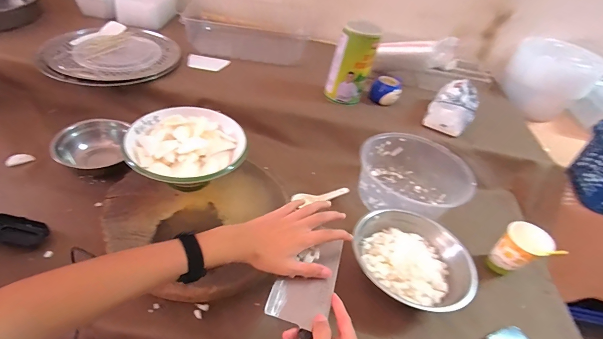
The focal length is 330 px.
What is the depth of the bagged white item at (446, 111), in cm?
84.3
